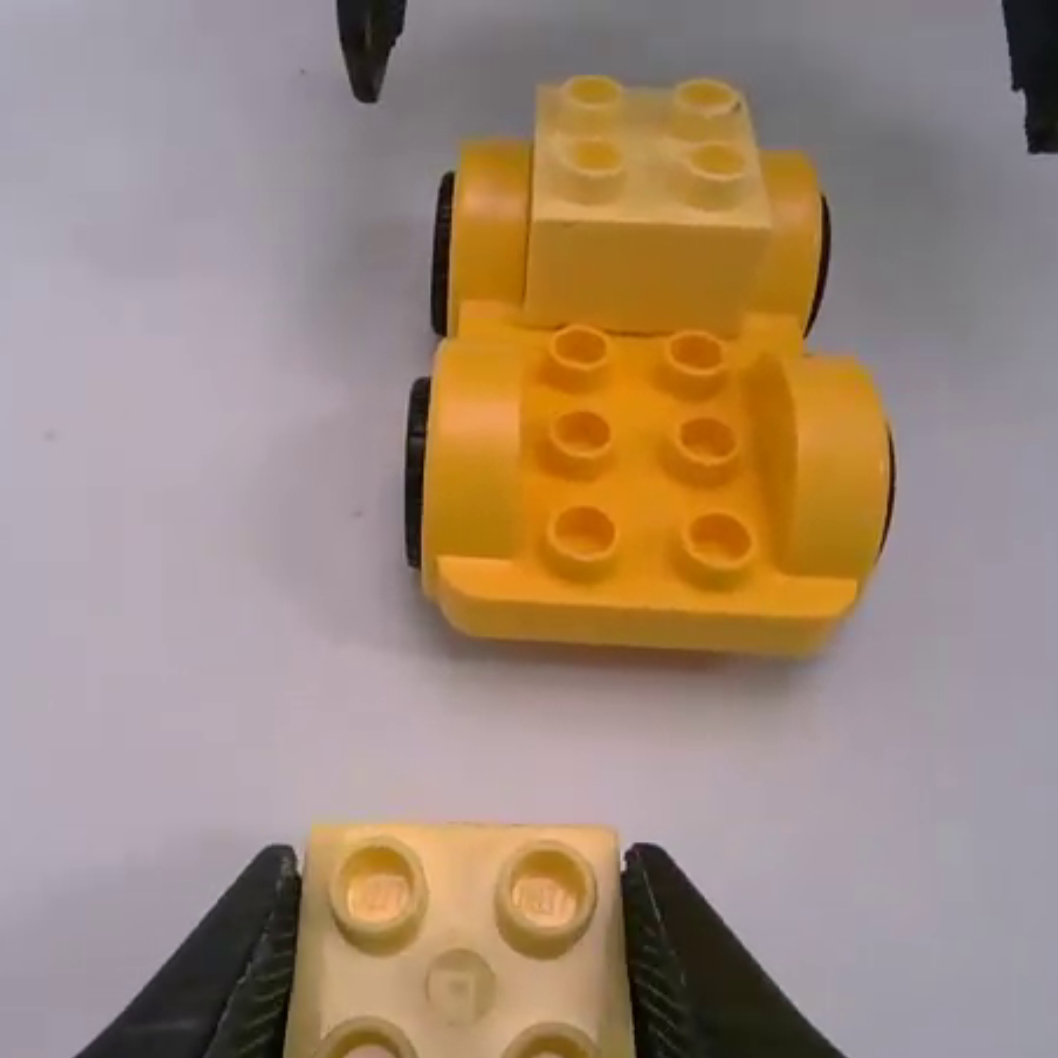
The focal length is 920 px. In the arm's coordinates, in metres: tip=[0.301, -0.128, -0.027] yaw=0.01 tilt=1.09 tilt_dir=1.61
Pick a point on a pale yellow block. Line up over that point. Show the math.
Pale yellow block: at (647, 211)
Where the gripper would land: (448, 902)
Error right in the picture ~ 0.029 m
Error up in the picture ~ 0.083 m
Picture right, in the arm's axes = (cos(yaw), sin(yaw)) = (cos(0.01), sin(0.01)) = (1.000, 0.010)
Picture up, in the arm's axes = (-sin(yaw), cos(yaw)) = (-0.010, 1.000)
Move = error right * picture right + error up * picture up = 0.029 * (1.000, 0.010) + 0.083 * (-0.010, 1.000) = (0.028, 0.083) m
Target = tip + move = (0.301, -0.128) + (0.028, 0.083) = (0.329, -0.045) m
Distance to move = sqrt(0.028**2 + 0.083**2) = 0.088 m
Lined up before moving (within 0.02 m)? 0.088 >= 0.02, so no
